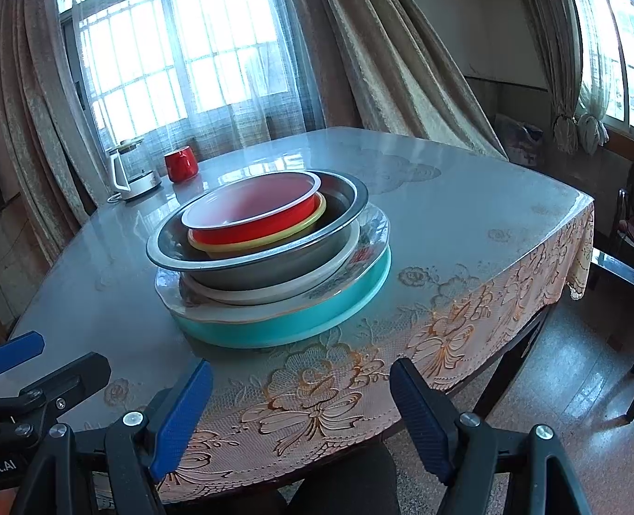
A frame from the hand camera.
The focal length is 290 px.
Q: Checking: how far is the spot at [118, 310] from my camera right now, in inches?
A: Depth: 9.8 inches.
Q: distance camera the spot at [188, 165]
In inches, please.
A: It's roughly 27.4 inches from the lens.
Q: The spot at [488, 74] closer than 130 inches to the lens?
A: Yes.
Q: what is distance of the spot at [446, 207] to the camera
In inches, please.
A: Looks like 12.9 inches.
